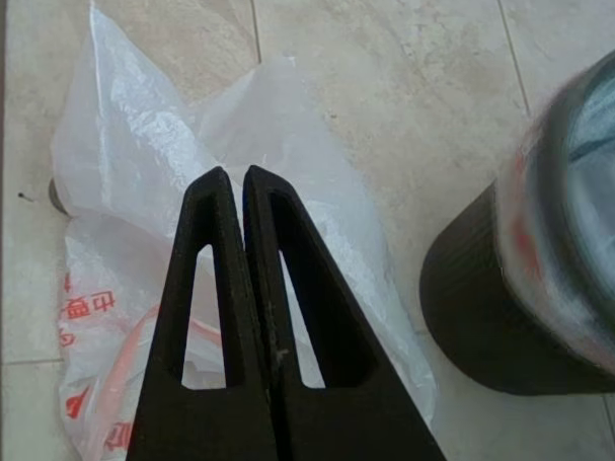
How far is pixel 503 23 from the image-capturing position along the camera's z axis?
34.09 inches

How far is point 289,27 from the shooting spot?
0.813 m

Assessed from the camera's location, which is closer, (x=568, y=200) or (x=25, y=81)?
(x=568, y=200)

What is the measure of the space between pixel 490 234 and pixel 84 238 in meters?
0.362

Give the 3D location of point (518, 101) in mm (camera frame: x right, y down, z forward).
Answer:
(241, -152, 832)

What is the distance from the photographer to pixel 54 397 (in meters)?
0.608

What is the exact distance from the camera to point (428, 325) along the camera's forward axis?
72.3 cm

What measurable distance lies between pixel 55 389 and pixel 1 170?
0.243 m

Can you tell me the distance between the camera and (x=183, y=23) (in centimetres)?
78.7

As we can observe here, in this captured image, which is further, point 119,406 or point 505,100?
point 505,100

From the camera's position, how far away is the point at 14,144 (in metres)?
0.685

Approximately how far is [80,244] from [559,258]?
41.9 centimetres

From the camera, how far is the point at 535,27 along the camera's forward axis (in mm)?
871

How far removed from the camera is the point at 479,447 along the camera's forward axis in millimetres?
713

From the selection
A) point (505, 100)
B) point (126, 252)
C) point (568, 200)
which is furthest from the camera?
point (505, 100)

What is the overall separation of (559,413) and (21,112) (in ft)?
2.176

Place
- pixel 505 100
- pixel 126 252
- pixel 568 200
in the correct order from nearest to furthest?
pixel 568 200 → pixel 126 252 → pixel 505 100

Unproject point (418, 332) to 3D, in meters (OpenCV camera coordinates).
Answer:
(0.111, 0.106, 0.723)

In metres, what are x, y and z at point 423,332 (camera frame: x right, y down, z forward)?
(0.115, 0.106, 0.723)

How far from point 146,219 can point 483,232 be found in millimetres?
274

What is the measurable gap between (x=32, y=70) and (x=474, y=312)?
0.539 metres

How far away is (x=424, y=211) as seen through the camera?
0.765 m

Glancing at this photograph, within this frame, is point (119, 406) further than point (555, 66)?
No
